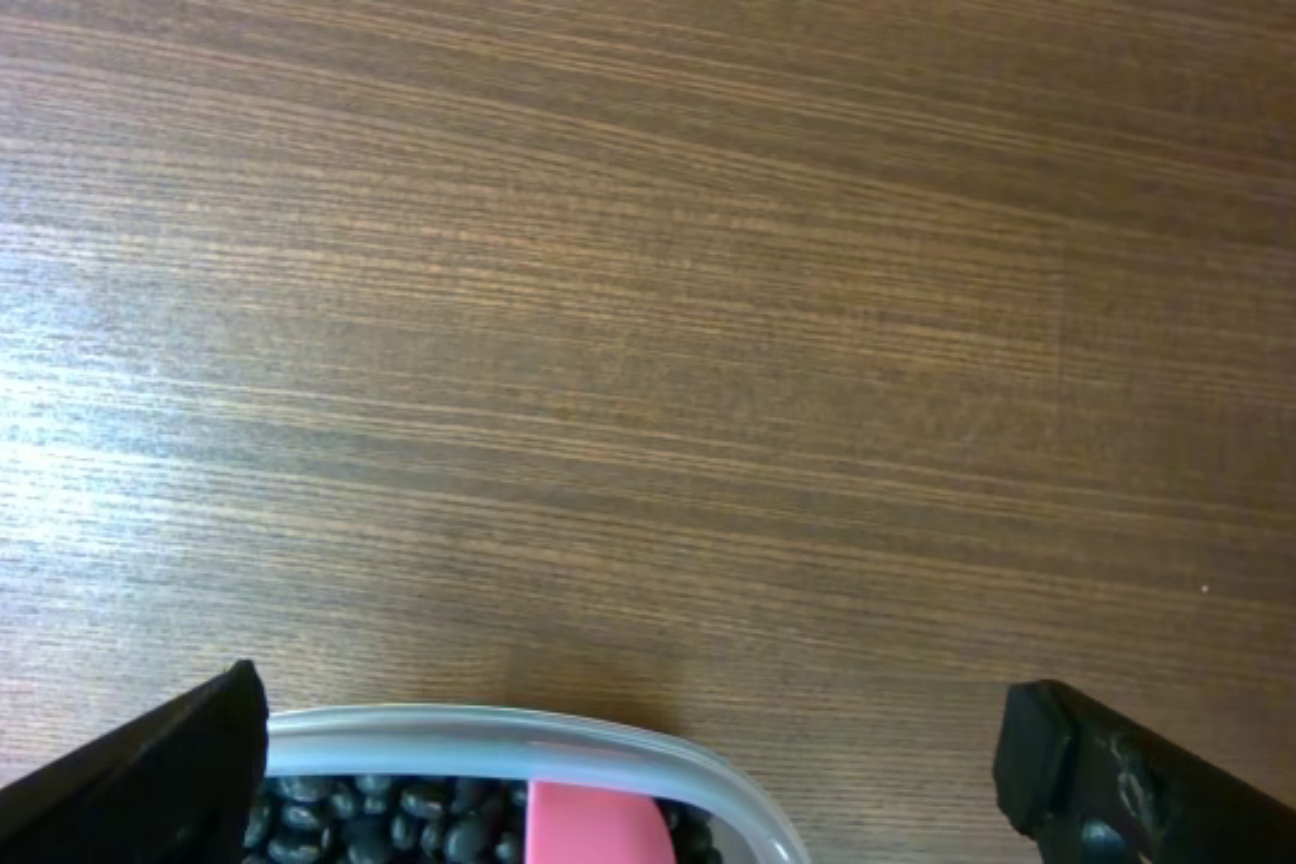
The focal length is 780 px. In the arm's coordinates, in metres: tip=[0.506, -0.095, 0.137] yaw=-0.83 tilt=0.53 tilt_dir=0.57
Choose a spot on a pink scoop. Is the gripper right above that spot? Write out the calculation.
Pink scoop: pixel (591, 826)
Where the gripper would land: (600, 585)
Offset right in the image ≈ -0.004 m
Offset up in the image ≈ -0.046 m
Image right, in the arm's axes = (cos(yaw), sin(yaw)) = (cos(-0.83), sin(-0.83)) = (0.675, -0.738)
Image up, in the arm's axes = (-sin(yaw), cos(yaw)) = (0.738, 0.675)
Move = offset right · image right + offset up · image up = -0.004 · (0.675, -0.738) + (-0.046) · (0.738, 0.675) = (-0.037, -0.028) m
Target = tip + move = (0.506, -0.095) + (-0.037, -0.028) = (0.469, -0.123) m
Length of the move = √((-0.037)² + (-0.028)²) = 0.046 m
Lined up (within 0.02 m)? 0.046 ≥ 0.02, so no
